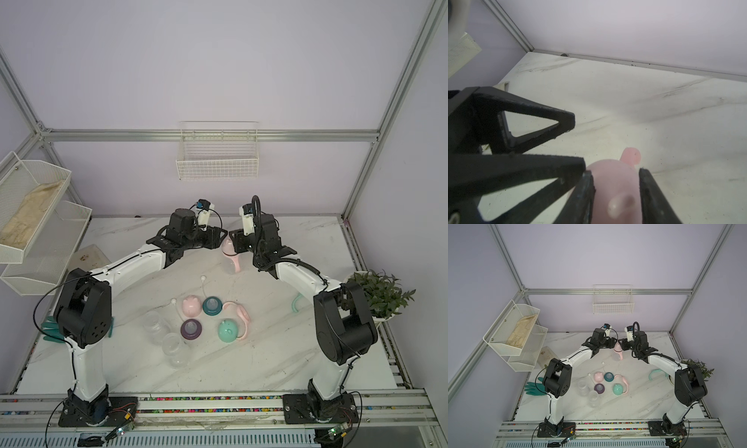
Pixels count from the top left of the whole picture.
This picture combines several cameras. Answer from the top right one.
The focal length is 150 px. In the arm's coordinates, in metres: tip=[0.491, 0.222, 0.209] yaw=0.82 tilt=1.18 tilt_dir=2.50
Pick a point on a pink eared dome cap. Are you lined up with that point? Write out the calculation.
Pink eared dome cap: pixel (613, 184)
Going straight down, the gripper lands at: (618, 180)
Gap right in the image ≈ -0.004 m
Gap up in the image ≈ -0.002 m
Image right, in the arm's axes = (cos(yaw), sin(yaw)) = (cos(0.82), sin(0.82)) = (0.682, 0.731)
Image up, in the arm's axes = (-sin(yaw), cos(yaw)) = (-0.731, 0.682)
Move = gap right × image right + gap up × image up = -0.004 × (0.682, 0.731) + (-0.002) × (-0.731, 0.682) = (-0.001, -0.004) m
Target = tip + move = (0.491, 0.222) + (-0.001, -0.004) = (0.490, 0.218) m
Distance to move = √((-0.001)² + (-0.004)²) = 0.004 m
Lined up (within 0.02 m)? 0.004 < 0.02, so yes
